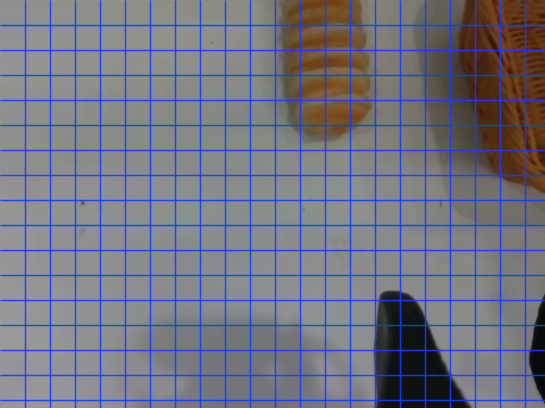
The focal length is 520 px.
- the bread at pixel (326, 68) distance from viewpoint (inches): 15.3
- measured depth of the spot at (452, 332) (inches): 15.3
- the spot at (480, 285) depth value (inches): 15.7
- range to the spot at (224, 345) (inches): 14.6
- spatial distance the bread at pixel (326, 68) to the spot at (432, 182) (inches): 4.8
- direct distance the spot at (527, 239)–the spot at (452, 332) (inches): 3.8
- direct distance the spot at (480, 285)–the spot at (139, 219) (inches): 10.3
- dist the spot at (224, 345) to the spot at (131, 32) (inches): 10.2
